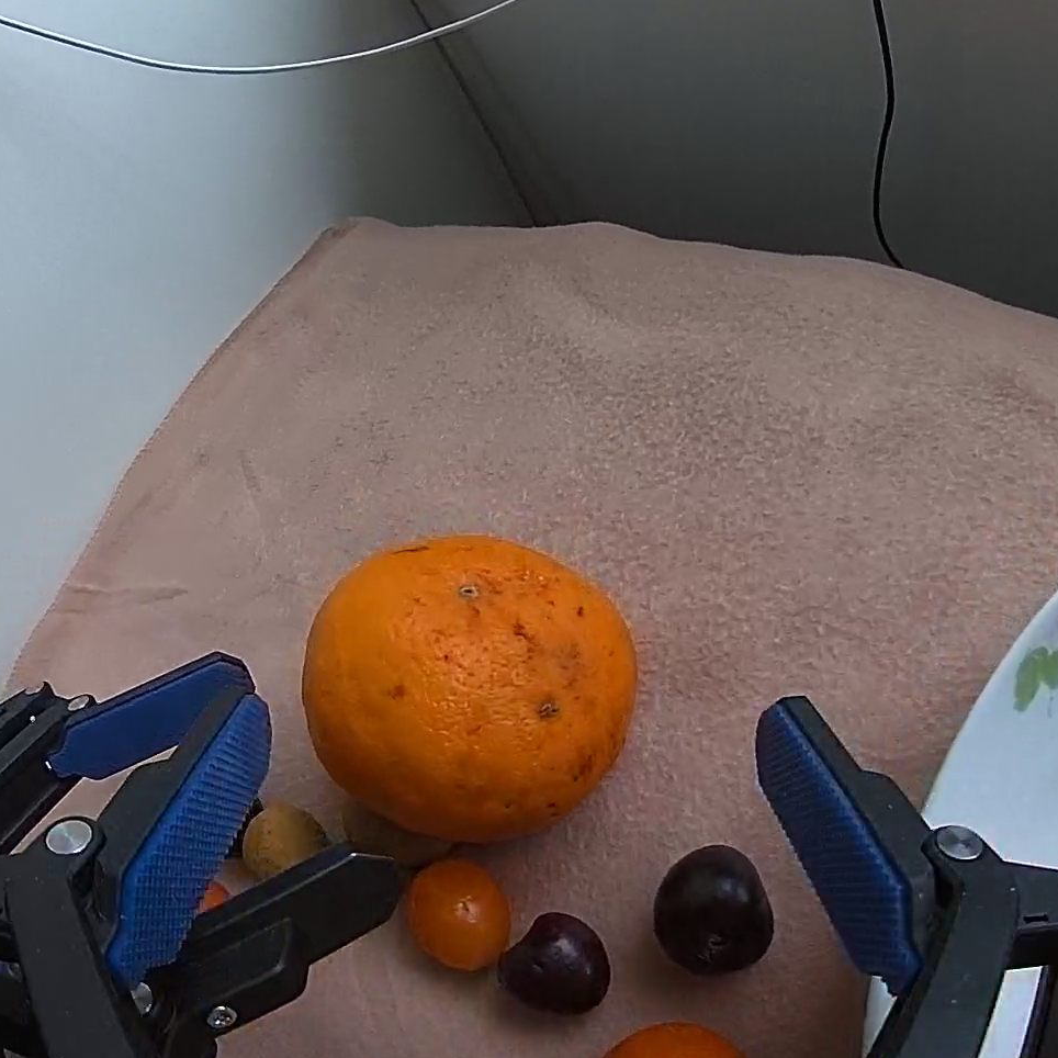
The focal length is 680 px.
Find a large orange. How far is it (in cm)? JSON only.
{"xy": [470, 677], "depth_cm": 12.1}
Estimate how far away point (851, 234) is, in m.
0.31
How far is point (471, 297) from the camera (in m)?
0.26
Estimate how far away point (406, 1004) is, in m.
0.14
